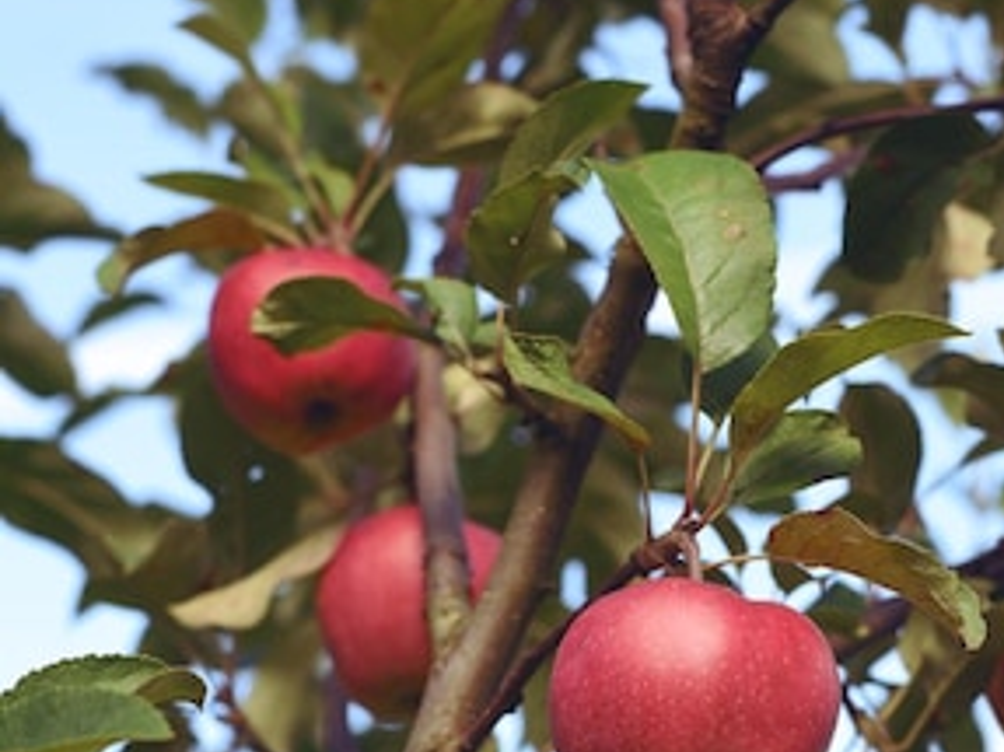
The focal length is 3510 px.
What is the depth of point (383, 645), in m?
1.153
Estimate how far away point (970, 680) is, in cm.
109.7
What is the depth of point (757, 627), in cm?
89.7
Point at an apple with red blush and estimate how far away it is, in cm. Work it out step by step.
Pixel: (694, 708)
Edge pixels: (550, 694), (834, 722)
Size in pixels = √((834 - 550)² + (722 - 694)²) = 285 px
True size ≈ 7.2 cm
Distance = focal length × true size / size in pixels = 3510 × 7.2 / 285 = 88.7 cm
